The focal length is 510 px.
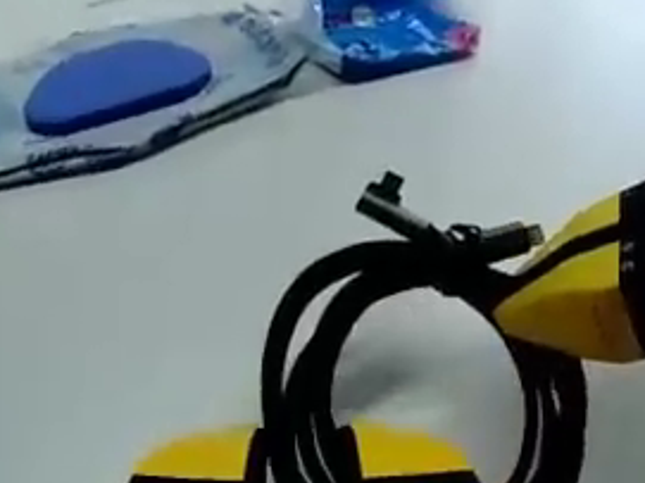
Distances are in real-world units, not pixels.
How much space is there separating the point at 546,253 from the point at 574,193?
0.127 meters

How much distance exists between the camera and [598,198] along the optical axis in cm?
25.0

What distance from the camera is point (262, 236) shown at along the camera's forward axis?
0.685 feet

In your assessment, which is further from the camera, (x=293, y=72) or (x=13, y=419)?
(x=293, y=72)

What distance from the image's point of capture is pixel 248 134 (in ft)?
0.834

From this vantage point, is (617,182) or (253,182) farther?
(617,182)

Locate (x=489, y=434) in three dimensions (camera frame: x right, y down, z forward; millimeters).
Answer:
(58, 67, 159)

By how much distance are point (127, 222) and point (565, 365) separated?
0.179 metres

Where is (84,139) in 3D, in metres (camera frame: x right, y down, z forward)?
(-0.121, -0.052, 0.234)

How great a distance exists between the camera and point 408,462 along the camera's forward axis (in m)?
0.087

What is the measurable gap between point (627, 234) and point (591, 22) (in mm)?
453

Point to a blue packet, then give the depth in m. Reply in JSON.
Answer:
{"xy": [393, 22], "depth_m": 0.330}

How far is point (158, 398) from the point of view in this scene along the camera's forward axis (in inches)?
6.16

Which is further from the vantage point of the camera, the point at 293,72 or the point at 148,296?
the point at 293,72

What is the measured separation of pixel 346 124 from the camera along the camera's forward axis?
268mm

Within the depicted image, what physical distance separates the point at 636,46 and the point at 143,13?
48.7 cm

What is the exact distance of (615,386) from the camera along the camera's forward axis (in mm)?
174

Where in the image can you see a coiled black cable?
(429, 343)

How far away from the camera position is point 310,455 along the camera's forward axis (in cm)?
12.4
